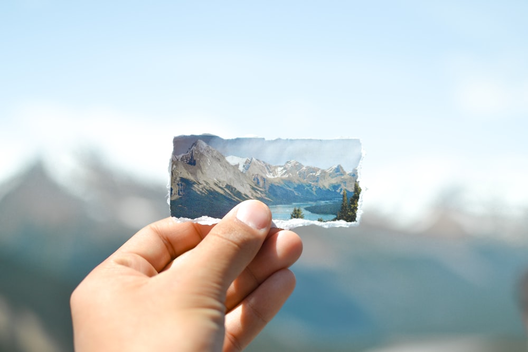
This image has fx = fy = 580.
* **depth to the torn photograph:** 311 mm.
* **depth reading for pixel x=337, y=210:** 304 mm.
* **pixel x=293, y=207 depth value:** 310 mm.
* **pixel x=268, y=185 depth from viewpoint:** 311 mm.
* **true distance pixel x=337, y=210 to the torn photograph at x=267, y=179:** 41 mm.
